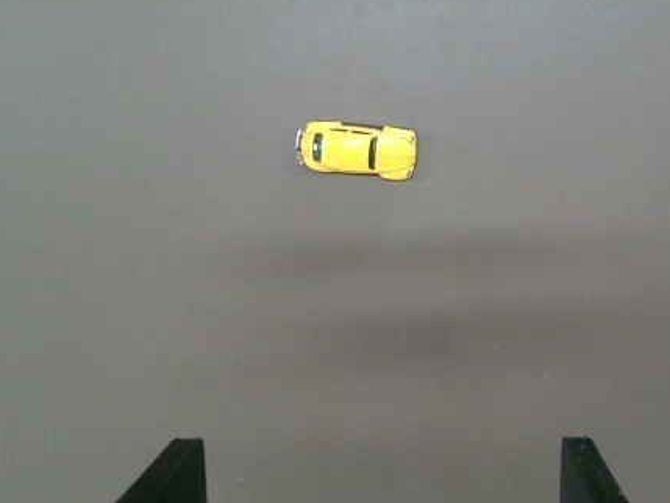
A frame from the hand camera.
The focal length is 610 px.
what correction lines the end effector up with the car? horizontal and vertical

The move is 48 mm to the left and 95 mm up.

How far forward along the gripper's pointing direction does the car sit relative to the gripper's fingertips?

I'd say 380 mm.

